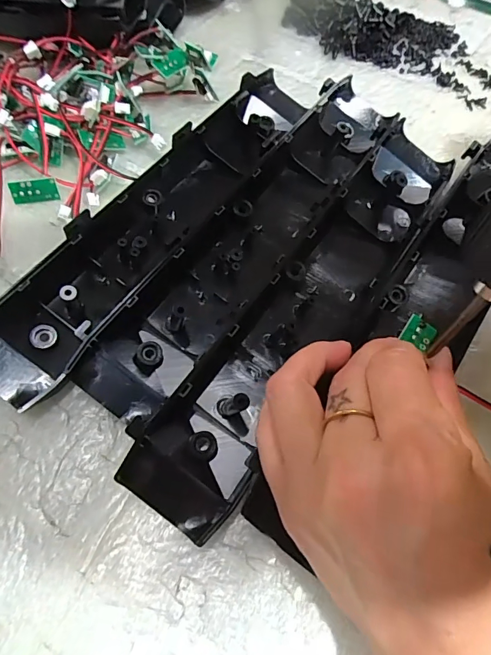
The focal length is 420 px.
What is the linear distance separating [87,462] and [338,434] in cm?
12.5

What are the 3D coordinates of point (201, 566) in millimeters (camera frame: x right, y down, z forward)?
(-19, 102, 180)

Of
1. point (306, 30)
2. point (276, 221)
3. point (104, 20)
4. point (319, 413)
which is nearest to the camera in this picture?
point (319, 413)

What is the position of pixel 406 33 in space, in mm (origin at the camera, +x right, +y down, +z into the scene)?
(137, -251, 360)

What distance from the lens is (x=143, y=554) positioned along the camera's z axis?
181mm

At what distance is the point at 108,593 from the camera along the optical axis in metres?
0.174

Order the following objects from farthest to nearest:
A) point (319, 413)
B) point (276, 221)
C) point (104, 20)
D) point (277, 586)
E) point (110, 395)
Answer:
point (104, 20)
point (276, 221)
point (110, 395)
point (277, 586)
point (319, 413)

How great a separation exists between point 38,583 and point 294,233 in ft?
0.719

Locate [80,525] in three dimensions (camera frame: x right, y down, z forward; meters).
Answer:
(-0.073, 0.088, 0.187)

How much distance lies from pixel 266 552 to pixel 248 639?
32 millimetres

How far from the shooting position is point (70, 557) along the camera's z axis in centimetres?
18.1

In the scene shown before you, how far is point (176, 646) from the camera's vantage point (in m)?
0.166

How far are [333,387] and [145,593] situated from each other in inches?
4.59

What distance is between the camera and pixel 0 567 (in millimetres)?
179

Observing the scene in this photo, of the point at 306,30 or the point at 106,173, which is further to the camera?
the point at 306,30

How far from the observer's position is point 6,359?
0.210 meters

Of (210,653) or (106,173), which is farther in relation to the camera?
(106,173)

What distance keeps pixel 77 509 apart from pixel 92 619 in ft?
0.141

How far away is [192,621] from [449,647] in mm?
98

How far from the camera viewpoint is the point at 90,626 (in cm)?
16.8

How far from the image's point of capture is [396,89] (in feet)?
1.096

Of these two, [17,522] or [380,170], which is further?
[380,170]

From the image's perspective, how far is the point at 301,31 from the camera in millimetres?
371
